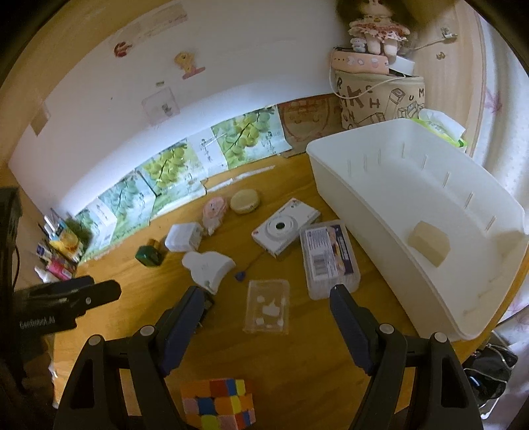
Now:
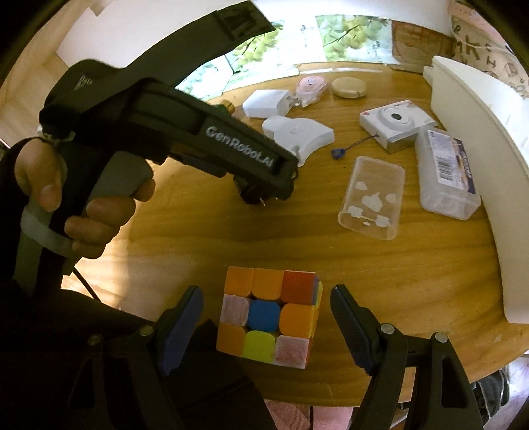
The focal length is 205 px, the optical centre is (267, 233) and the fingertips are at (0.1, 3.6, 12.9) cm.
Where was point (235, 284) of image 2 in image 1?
[186, 392]
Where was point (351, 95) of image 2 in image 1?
[247, 210]
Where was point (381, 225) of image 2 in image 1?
[280, 324]
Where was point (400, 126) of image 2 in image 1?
[283, 235]
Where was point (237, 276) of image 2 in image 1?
[183, 388]
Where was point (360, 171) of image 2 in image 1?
[256, 289]
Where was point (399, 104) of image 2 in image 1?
[284, 208]
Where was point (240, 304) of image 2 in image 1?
[192, 403]
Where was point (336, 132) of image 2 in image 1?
[236, 255]
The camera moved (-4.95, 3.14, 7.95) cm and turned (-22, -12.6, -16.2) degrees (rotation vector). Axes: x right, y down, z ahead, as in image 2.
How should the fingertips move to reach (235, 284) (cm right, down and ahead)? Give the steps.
In image 1: (186, 392)
Lens distortion: too large to triangulate
Estimated depth ~ 11.7 cm
Right of the camera = (x - centre x) * depth / focal length = (235 - 267) * 11.7 / 205 = -1.8 cm
Down from the camera = (y - centre y) * depth / focal length = (284 - 233) * 11.7 / 205 = 2.9 cm
From the fingertips = (right, down, depth) - fingertips = (-1.8, 2.9, 11.7) - (0.1, 3.6, 12.9) = (-1.9, -0.7, -1.2) cm
Between the fingers? maybe
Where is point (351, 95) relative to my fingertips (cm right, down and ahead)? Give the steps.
In image 1: (247, 210)
Lens distortion: too large to triangulate
Estimated depth ~ 21.1 cm
Right of the camera ~ 11.4 cm
Down from the camera ~ -18.7 cm
From the fingertips = (right, down, depth) - fingertips = (11.4, -18.7, 21.1) - (0.1, 3.6, 12.9) = (11.3, -22.3, 8.2) cm
Between the fingers? no
